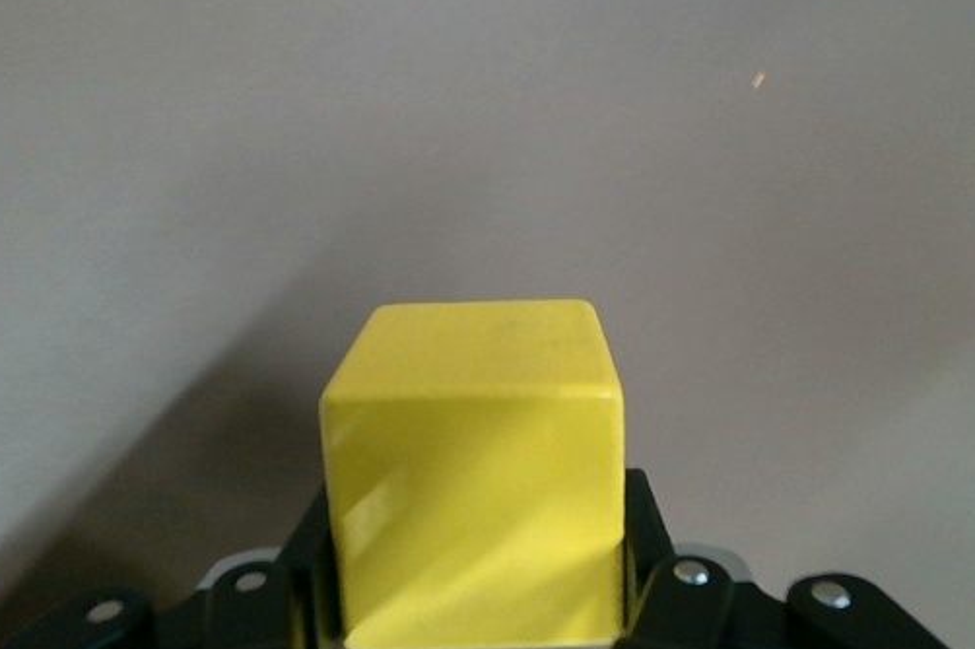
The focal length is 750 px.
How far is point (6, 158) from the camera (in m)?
0.34
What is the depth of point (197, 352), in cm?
37.5
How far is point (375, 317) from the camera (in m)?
0.17
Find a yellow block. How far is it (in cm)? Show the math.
Pixel: (474, 412)
Edge pixels: (328, 482), (623, 470)
Apparent size = sqrt((623 - 328)^2 + (482 - 470)^2) = 295 px
True size: about 5.1 cm
Depth = focal length * true size / apparent size = 750 * 5.1 / 295 = 13.0 cm
